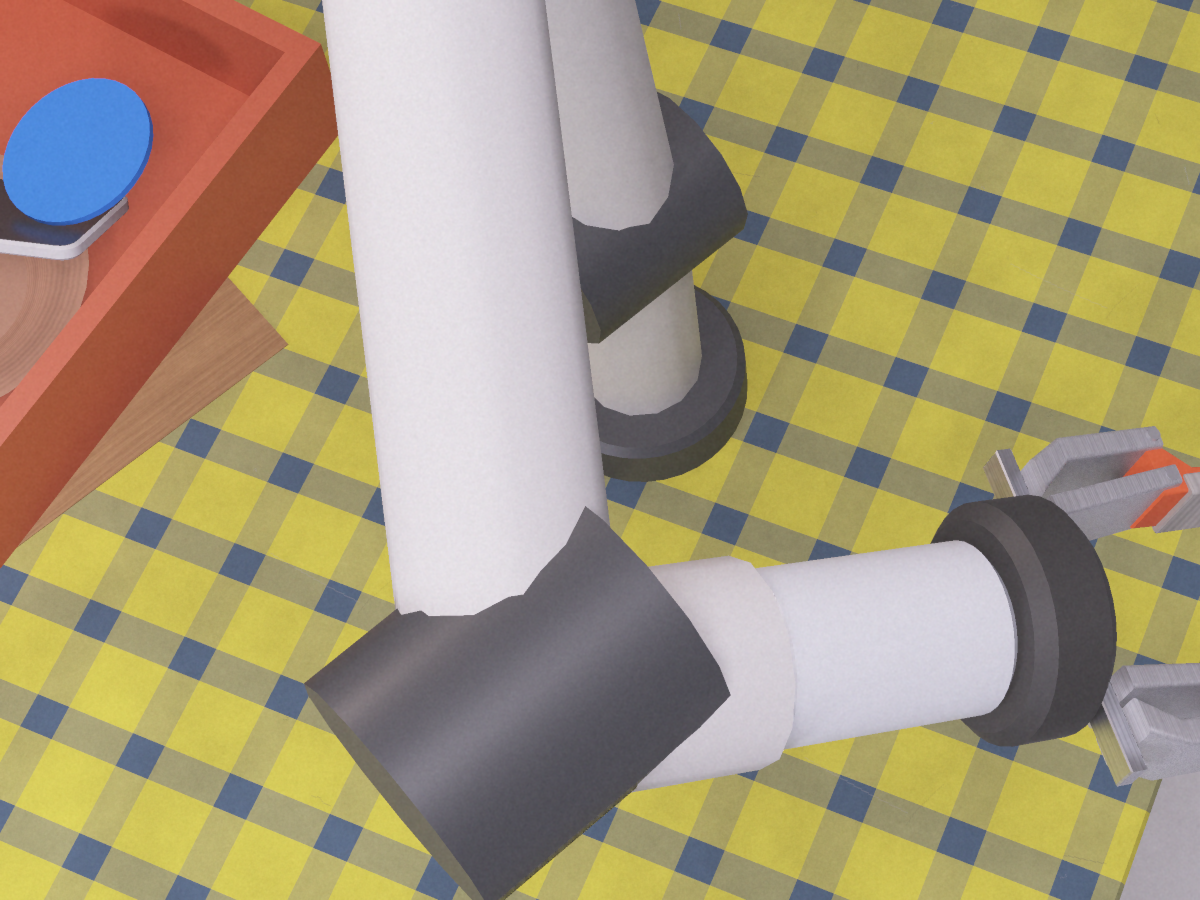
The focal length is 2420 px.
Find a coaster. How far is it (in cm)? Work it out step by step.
Pixel: (77, 151)
Edges: (15, 205), (139, 98)
Span in pixels = √((139 - 15)² + (205 - 98)²) = 164 px
True span ≈ 8.5 cm
Depth = focal length · true span / span in pixels = 2420 · 8.5 / 164 = 125.4 cm
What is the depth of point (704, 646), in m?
0.644
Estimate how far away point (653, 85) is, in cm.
100.9
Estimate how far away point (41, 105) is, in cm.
128.5
